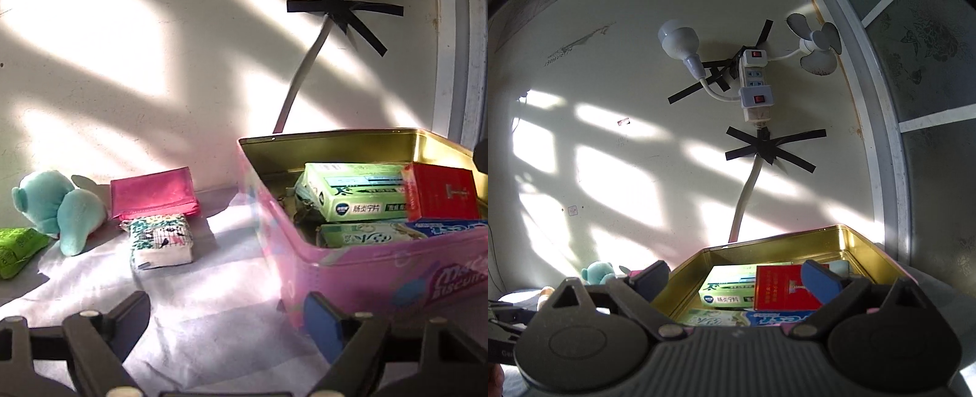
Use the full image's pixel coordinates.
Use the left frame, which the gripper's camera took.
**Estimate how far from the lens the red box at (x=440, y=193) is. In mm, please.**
About 295 mm from the camera.

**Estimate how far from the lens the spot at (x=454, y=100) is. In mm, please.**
About 558 mm from the camera.

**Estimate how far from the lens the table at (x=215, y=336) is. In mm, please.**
About 226 mm from the camera.

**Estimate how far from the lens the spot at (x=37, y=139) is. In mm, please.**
About 374 mm from the camera.

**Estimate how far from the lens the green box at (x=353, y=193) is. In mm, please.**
About 311 mm from the camera.

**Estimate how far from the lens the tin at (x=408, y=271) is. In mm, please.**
About 207 mm from the camera.

